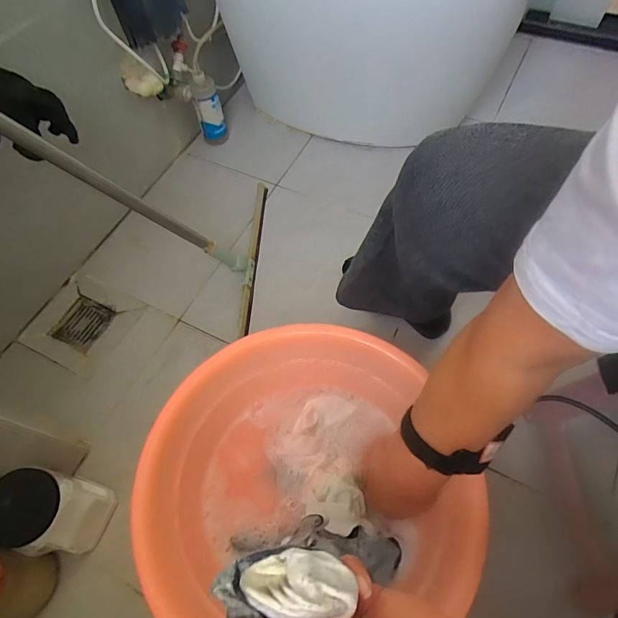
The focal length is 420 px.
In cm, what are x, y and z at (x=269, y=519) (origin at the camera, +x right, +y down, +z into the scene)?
(-5.0, 26.6, 52.6)

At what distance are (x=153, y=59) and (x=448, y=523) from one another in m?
0.929

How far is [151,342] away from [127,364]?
5.9 centimetres

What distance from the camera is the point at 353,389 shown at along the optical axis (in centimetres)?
58.2

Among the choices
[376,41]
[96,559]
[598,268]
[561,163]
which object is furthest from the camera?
[376,41]

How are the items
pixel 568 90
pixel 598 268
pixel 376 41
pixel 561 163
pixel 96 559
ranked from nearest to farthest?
1. pixel 598 268
2. pixel 561 163
3. pixel 96 559
4. pixel 376 41
5. pixel 568 90

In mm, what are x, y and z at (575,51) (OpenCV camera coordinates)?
(747, -723, 1168)

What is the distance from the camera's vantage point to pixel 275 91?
106.4cm

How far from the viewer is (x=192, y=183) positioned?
3.093 ft

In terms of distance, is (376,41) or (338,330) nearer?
(338,330)

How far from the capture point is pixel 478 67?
0.960 m

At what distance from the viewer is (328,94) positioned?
1047 mm

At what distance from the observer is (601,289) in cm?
21.0

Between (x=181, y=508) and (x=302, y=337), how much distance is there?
0.250 m

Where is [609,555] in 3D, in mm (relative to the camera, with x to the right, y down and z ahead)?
(425, 349, 589)

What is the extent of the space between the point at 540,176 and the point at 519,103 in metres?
0.953

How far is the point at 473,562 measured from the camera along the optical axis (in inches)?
16.01

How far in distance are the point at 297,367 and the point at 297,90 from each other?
0.794m

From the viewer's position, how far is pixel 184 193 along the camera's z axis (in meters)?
0.943

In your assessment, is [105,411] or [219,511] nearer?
[219,511]

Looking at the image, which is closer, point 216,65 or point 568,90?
point 216,65

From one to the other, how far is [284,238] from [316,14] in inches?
17.42

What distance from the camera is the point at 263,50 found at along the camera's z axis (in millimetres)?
964
